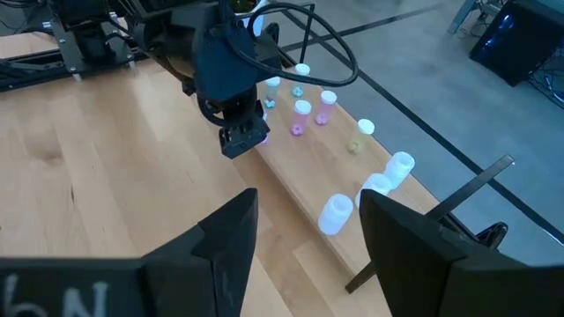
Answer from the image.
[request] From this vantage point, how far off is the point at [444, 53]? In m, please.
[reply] 2.555 metres
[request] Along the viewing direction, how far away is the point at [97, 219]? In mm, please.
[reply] 413 millimetres
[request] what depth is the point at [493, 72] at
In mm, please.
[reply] 2445 millimetres
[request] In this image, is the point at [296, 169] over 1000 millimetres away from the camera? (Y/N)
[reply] N
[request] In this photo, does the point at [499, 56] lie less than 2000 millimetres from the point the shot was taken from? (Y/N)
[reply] N
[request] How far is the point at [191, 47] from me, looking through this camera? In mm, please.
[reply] 231 millimetres
